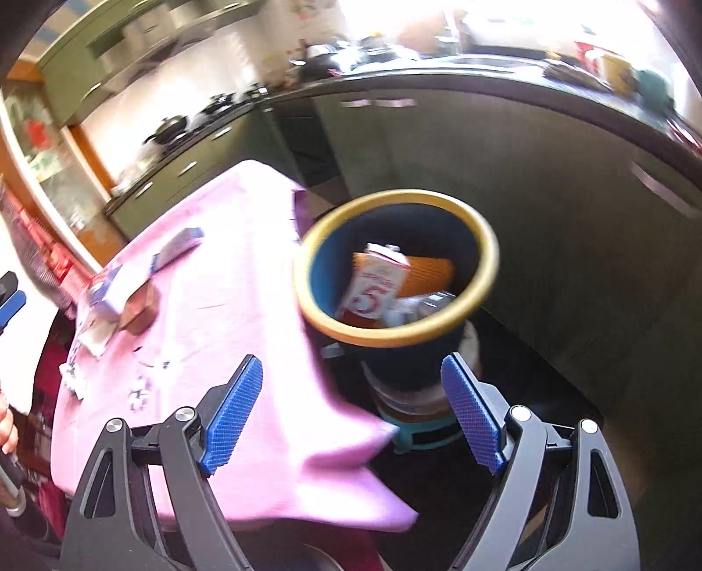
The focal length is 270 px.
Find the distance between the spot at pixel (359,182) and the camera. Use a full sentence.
Judging by eye, the spot at pixel (359,182) is 1.023 m from the camera.
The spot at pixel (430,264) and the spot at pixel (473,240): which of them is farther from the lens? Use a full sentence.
Comparing the spot at pixel (473,240) and the spot at pixel (430,264), the more distant object is the spot at pixel (430,264).
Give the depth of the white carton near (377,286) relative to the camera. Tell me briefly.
The white carton near (377,286) sits 0.339 m from the camera.
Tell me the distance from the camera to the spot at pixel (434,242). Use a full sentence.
Looking through the camera, the spot at pixel (434,242) is about 0.361 m away.
